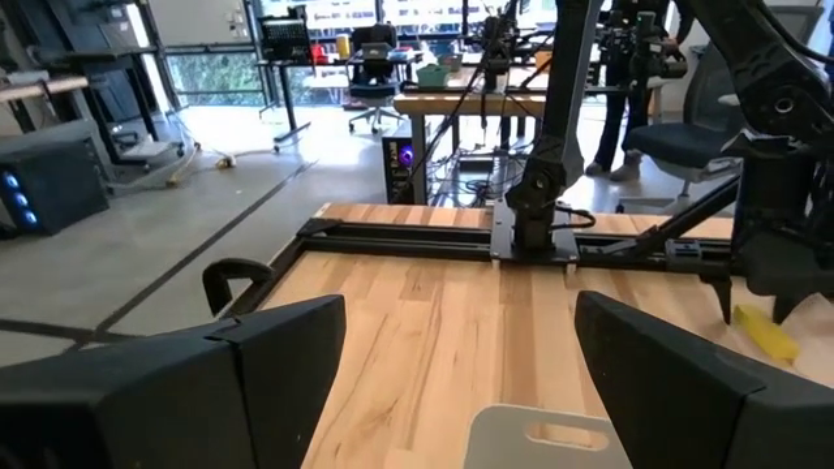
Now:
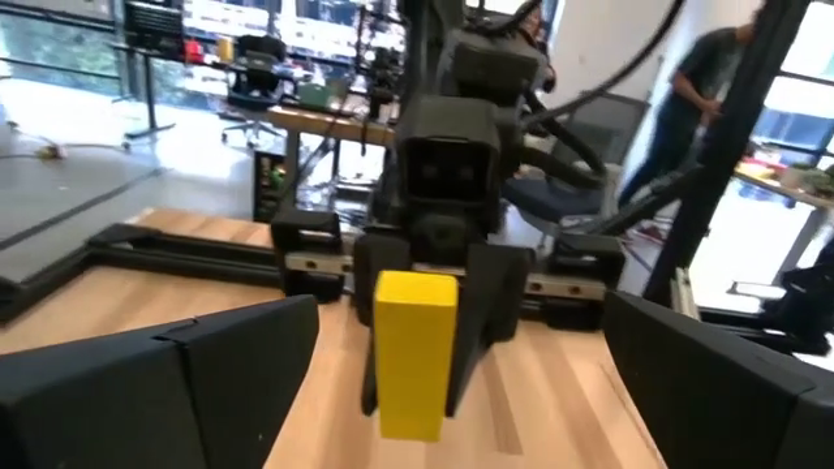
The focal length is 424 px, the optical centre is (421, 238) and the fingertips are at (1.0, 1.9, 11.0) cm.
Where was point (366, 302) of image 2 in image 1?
[516, 265]
